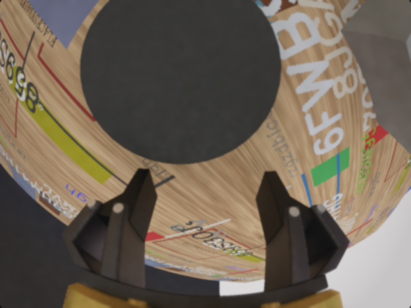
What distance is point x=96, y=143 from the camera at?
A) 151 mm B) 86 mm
B
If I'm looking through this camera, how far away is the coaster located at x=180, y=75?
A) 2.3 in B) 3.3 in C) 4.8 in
A
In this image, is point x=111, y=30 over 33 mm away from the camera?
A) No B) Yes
B
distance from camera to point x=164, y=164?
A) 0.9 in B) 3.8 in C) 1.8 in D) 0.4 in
B
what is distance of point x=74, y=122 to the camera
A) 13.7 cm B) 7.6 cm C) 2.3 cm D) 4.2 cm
B
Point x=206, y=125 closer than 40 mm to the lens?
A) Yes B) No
B
